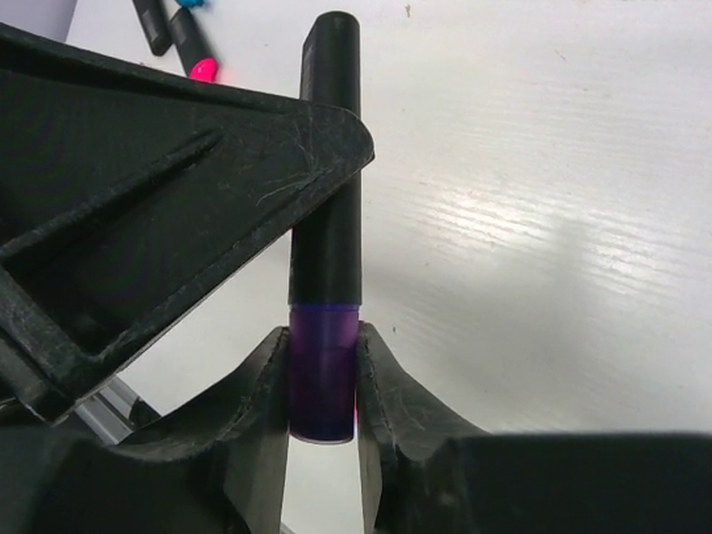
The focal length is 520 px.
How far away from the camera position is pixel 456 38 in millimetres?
272

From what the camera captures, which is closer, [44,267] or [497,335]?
[44,267]

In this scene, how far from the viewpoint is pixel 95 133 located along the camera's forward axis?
9.5 centimetres

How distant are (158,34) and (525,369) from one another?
37.8cm

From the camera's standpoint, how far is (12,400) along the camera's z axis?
0.077 metres

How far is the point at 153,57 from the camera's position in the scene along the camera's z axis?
1.433ft

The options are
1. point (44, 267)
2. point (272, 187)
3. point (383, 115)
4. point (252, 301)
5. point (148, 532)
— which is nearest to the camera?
point (148, 532)

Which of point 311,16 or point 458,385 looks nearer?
point 458,385

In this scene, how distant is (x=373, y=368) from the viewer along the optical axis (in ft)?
0.347

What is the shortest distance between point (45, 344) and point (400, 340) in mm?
206

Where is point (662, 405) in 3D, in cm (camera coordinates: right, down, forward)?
(11.6, 5.3, 19.9)

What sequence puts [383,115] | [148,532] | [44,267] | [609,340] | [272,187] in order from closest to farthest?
[148,532] < [44,267] < [272,187] < [609,340] < [383,115]

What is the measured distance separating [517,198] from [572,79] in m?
0.057

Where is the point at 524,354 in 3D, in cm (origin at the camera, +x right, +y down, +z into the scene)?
(7.4, 3.8, 23.2)

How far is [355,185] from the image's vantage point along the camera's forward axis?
12.9 cm

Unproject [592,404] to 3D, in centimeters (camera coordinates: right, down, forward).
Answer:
(9.6, 5.6, 21.3)

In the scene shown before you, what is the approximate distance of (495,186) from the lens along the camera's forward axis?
0.819 ft

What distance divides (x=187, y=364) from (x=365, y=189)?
0.602 feet

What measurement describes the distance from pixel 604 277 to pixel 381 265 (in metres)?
0.110

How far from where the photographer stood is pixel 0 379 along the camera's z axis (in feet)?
0.247

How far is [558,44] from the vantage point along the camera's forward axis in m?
0.240

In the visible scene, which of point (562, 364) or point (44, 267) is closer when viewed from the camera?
point (44, 267)

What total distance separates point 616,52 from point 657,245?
0.086 metres
